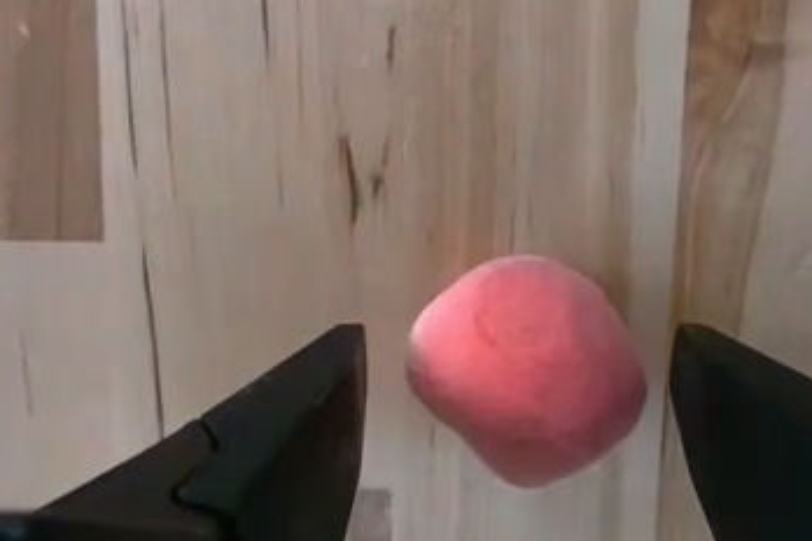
From the viewpoint of this photo, the pink toy is one hundred two millimetres away.
The sideways correction needed to align the end effector with the pink toy is two millimetres to the left.
